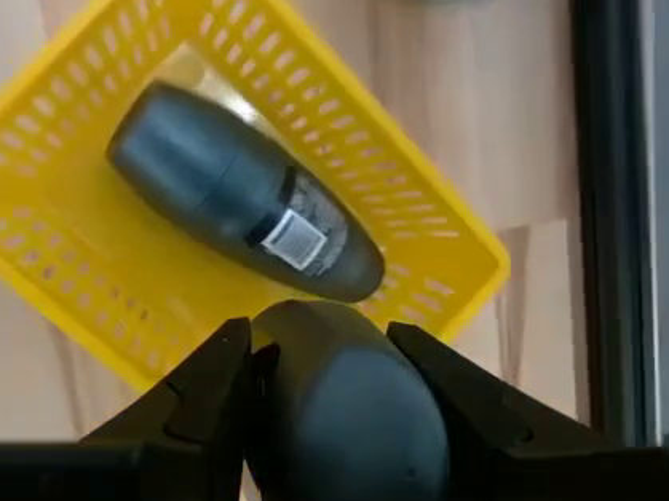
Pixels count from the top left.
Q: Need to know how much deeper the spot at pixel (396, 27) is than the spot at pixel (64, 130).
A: About 6.4 cm
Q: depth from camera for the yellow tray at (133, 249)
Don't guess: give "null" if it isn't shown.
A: About 19.6 cm
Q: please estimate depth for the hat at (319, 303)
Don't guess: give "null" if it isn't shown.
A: null
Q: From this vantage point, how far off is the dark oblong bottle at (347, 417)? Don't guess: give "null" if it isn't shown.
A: About 6.6 cm
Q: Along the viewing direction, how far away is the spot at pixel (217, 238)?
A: About 17.4 cm
